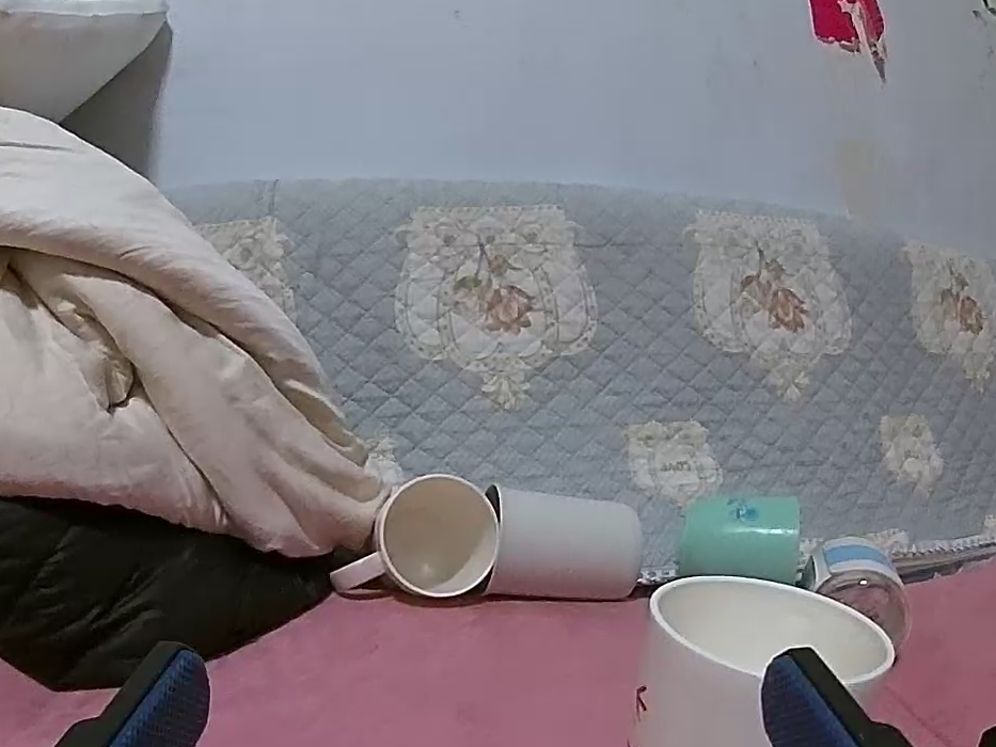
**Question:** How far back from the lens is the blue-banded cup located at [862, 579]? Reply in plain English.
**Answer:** Looking through the camera, the blue-banded cup located at [862, 579] is about 38.3 cm away.

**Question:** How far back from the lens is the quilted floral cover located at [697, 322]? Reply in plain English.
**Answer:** Looking through the camera, the quilted floral cover located at [697, 322] is about 61.9 cm away.

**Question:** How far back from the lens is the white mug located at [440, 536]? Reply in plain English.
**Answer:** Looking through the camera, the white mug located at [440, 536] is about 44.7 cm away.

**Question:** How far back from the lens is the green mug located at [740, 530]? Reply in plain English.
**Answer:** Looking through the camera, the green mug located at [740, 530] is about 45.3 cm away.

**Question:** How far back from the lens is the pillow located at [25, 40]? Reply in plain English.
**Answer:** Looking through the camera, the pillow located at [25, 40] is about 39.9 cm away.

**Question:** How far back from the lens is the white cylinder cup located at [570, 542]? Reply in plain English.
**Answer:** Looking through the camera, the white cylinder cup located at [570, 542] is about 45.1 cm away.

